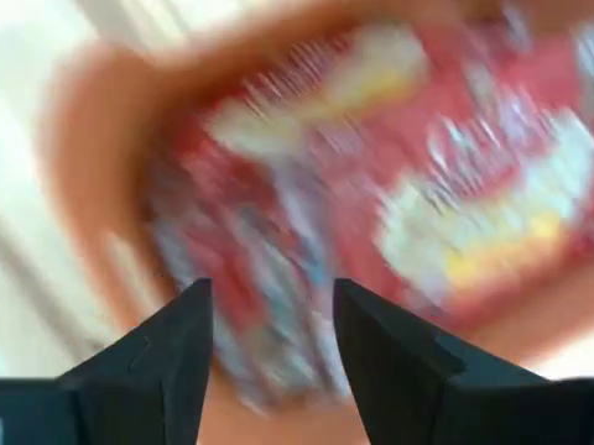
Q: Suppose you drive the end effector forward by 7cm. Would you still come up short of the orange bin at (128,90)? Write 1 for yes and 0 for no.
A: 1
Q: Should the end effector go left or right so it's aligned with the orange bin?
A: Left, that's it.
Q: Up or down from the gripper's aim in the wrist cam: how far to the orange bin? Measure in centimeters.
A: The orange bin is 4.6cm up.
